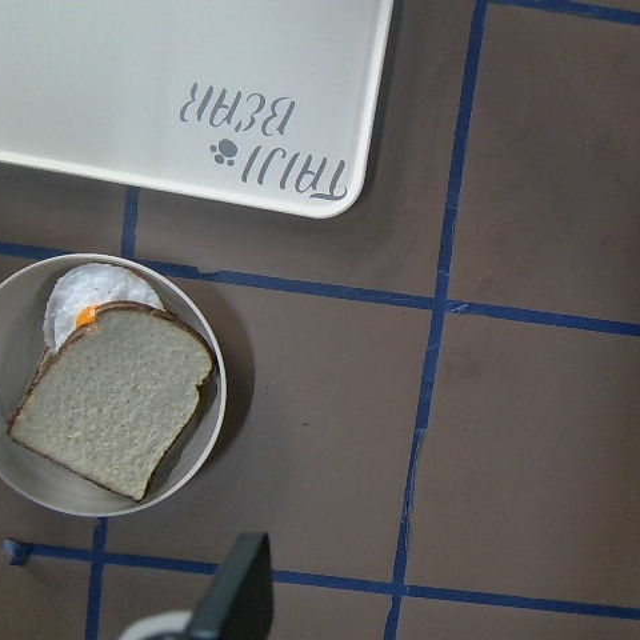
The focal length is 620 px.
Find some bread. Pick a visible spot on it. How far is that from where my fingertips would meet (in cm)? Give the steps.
Where the fingertips would meet: pixel (454, 543), depth ≈ 16.0 cm
Bread: pixel (108, 403), depth ≈ 45.6 cm
Forward = object depth − fingertip depth = 45.6 − 16.0 = 29.6 cm
Right of the fingertips ≈ -23.3 cm
Down from the fingertips ≈ 0.4 cm
Total distance = √(forward² + right² + down²) = √(29.6² + (-23.3)² + 0.4²) = 37.7 cm
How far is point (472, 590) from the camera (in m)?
0.514
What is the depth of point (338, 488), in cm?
50.2
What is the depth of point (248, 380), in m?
0.492
